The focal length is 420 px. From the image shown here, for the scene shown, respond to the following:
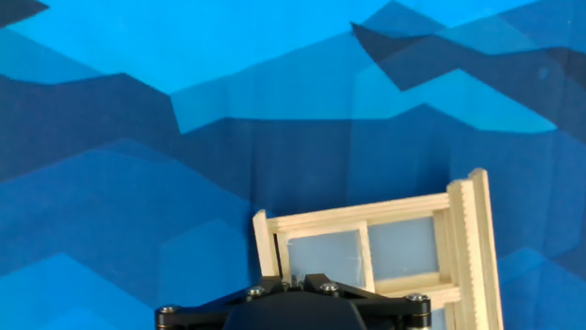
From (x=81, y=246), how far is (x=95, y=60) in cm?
12.1

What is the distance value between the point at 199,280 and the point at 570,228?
10.59 inches

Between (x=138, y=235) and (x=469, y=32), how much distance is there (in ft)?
0.842

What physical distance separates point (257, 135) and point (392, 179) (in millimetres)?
97

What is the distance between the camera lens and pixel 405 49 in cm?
27.9

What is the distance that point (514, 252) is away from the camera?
1.009 ft

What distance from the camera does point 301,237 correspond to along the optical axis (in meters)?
0.284

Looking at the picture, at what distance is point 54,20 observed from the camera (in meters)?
0.258

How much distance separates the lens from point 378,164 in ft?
0.949

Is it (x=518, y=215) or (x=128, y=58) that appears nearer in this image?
(x=128, y=58)

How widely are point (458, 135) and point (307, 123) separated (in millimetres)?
104

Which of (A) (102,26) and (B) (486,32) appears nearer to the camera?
(A) (102,26)

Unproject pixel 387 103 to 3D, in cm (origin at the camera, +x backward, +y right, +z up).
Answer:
(-28.3, 6.3, 4.1)

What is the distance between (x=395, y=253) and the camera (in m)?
0.294

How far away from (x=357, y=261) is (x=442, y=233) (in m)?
0.062

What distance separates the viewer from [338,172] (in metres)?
0.288

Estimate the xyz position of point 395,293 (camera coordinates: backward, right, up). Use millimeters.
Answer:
(-285, 69, -86)

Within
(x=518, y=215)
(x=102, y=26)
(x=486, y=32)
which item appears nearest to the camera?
(x=102, y=26)

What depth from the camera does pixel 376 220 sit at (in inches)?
11.31

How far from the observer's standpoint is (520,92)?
11.39 inches

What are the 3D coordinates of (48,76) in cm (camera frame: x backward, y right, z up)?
(-26.3, -15.0, 5.4)

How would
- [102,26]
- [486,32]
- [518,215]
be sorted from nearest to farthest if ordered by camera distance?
[102,26] < [486,32] < [518,215]
